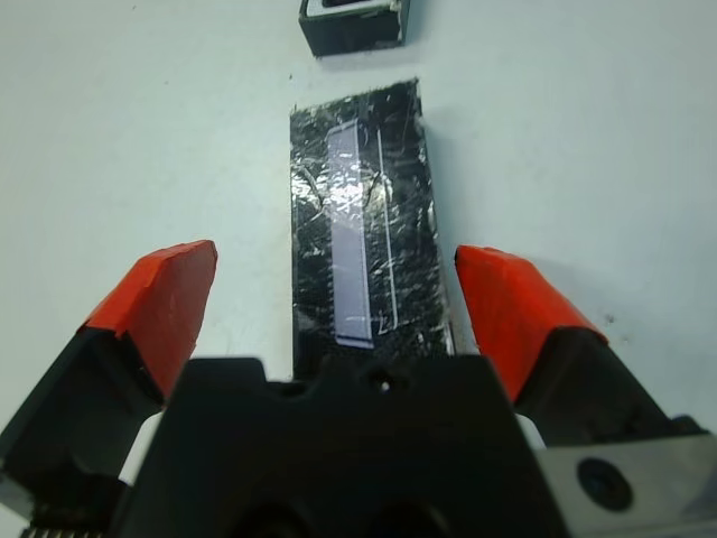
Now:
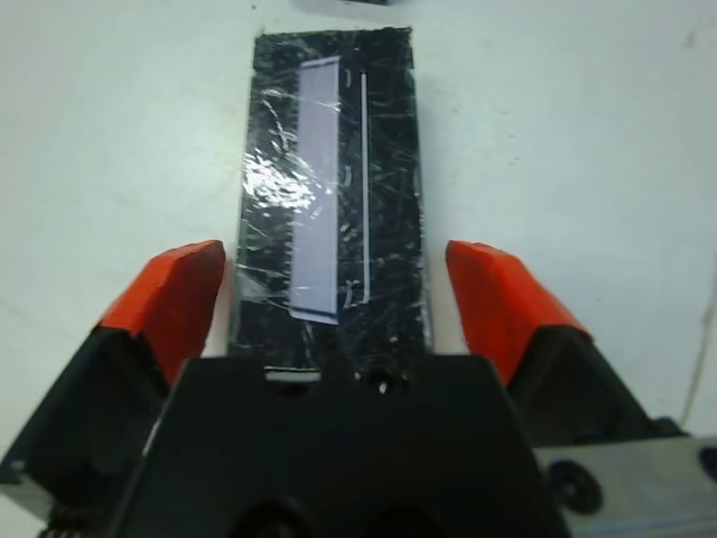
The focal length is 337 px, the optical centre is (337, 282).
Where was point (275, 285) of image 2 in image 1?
[322, 318]
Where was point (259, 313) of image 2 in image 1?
[313, 343]
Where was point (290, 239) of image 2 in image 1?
[331, 279]
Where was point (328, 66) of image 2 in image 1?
[349, 129]
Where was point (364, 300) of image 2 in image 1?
[394, 326]
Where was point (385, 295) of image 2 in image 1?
[412, 320]
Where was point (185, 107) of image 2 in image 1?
[247, 177]
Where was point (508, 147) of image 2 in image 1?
[531, 161]
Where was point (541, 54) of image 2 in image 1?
[561, 58]
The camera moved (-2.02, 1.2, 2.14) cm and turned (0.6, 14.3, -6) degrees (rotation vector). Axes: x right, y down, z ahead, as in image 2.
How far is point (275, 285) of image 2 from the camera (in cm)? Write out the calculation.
In image 1: (322, 318)
Lens distortion: small
Without the rotation = (322, 318) rotated by (-0.6, -14.3, 6) degrees = (231, 317)
Shift in x = 231 - 275 = -44 px
Pixels from centre = 231 - 337 = -106 px
Depth = (focal length * move right - pixels from centre * move ahead) / shift = (337 * (-2.02) - (-106) * 2.14) / (-44) = (-680.74 - (-226.84)) / (-44) = -453.9 / (-44) = 10.3 cm
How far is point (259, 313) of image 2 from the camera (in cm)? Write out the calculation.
In image 1: (313, 343)
Lens distortion: small
Without the rotation = (313, 343) rotated by (-0.6, -14.3, 6) degrees = (218, 342)
Shift in x = 218 - 259 = -41 px
Pixels from centre = 218 - 337 = -119 px
Depth = (focal length * move right - pixels from centre * move ahead) / shift = (337 * (-2.02) - (-119) * 2.14) / (-41) = (-680.74 - (-254.66)) / (-41) = -426.08 / (-41) = 10.4 cm
